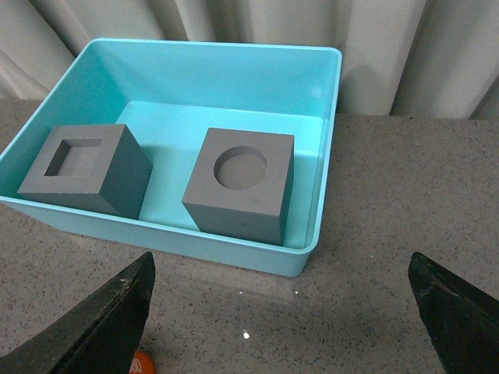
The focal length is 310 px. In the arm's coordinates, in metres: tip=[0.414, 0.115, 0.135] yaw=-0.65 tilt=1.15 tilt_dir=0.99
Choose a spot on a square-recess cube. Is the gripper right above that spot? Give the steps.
Square-recess cube: pixel (92, 167)
Spot straight below the gripper: (292, 357)
Offset right in the image ≈ -0.187 m
Offset up in the image ≈ 0.159 m
Image right, in the arm's axes = (cos(yaw), sin(yaw)) = (cos(-0.65), sin(-0.65)) = (0.796, -0.605)
Image up, in the arm's axes = (-sin(yaw), cos(yaw)) = (0.605, 0.796)
Move = offset right × image right + offset up × image up = -0.187 × (0.796, -0.605) + 0.159 × (0.605, 0.796) = (-0.053, 0.240) m
Goal = tip + move = (0.414, 0.115) + (-0.053, 0.240) = (0.361, 0.355) m
Distance to move = √((-0.053)² + 0.240²) = 0.246 m
Lined up (within 0.02 m)? 0.246 ≥ 0.02, so no
